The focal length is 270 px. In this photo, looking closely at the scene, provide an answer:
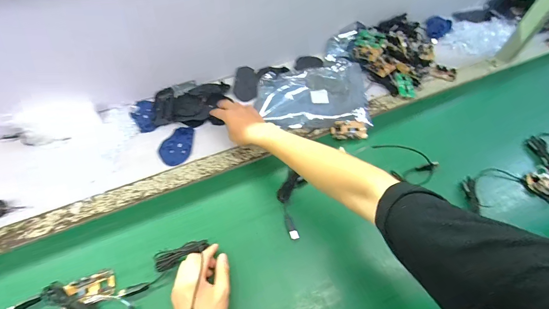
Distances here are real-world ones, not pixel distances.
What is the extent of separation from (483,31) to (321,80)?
0.74 metres

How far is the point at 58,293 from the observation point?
0.44 metres

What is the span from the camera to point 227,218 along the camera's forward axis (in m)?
0.64

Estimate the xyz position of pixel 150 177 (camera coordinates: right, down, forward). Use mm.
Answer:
(-264, 48, 577)

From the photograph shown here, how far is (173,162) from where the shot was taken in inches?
23.73

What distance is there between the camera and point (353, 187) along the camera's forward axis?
38.9 cm

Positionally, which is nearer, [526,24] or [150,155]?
[150,155]

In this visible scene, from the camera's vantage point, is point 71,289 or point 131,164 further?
point 131,164

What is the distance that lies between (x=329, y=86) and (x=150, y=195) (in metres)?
0.53

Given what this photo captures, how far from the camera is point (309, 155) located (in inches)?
17.64

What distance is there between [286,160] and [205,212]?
10.38 inches

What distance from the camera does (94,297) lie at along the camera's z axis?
1.429 ft

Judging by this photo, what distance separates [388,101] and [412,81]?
113 millimetres

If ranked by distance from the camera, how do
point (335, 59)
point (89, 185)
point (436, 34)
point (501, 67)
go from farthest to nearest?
point (436, 34) → point (501, 67) → point (335, 59) → point (89, 185)

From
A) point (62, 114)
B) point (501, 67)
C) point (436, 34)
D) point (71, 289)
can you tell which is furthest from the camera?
point (436, 34)

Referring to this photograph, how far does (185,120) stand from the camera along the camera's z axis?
68.3 cm

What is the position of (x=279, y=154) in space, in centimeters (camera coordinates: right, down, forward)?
(1.0, 0.0, 49.9)

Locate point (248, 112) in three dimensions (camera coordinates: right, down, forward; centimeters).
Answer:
(-5.7, -9.2, 59.3)

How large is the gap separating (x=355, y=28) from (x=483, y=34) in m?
0.55

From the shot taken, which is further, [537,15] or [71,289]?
[537,15]

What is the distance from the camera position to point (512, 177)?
22.95 inches

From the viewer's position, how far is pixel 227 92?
74.4 cm

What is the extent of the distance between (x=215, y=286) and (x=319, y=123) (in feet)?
1.39
